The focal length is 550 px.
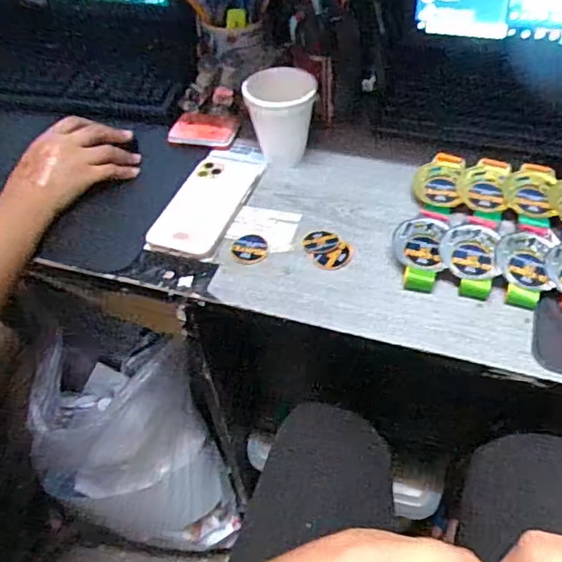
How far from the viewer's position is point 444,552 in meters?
0.215

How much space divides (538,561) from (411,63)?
58.8 centimetres

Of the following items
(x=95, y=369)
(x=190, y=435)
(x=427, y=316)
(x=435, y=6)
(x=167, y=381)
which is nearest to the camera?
(x=427, y=316)

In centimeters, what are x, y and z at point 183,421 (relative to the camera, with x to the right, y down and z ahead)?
(-13.8, 20.1, 78.8)

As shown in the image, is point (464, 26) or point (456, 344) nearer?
point (456, 344)

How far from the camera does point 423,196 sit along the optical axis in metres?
0.573

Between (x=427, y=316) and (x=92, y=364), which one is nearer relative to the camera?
(x=427, y=316)

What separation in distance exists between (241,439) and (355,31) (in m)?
0.571

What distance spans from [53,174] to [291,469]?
430 millimetres

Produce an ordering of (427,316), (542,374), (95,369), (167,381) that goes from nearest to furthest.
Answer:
(542,374)
(427,316)
(167,381)
(95,369)

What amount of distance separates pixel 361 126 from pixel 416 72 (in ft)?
0.298

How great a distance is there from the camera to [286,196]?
1.996 feet

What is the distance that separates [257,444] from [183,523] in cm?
19.3

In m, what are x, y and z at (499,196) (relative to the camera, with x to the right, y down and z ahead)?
(0.225, -0.087, 0.553)

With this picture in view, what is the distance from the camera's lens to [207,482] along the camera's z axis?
0.877 meters

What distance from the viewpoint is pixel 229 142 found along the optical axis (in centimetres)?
68.1

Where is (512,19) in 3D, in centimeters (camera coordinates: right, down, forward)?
(25.8, -29.1, 59.8)

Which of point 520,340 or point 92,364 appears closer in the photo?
point 520,340

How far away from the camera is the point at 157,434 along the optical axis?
77.2 cm

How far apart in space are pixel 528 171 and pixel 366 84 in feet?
0.716

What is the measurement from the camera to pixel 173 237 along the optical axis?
0.562 metres

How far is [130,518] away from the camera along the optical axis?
84.9 centimetres

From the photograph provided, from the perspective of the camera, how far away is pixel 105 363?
2.976 feet
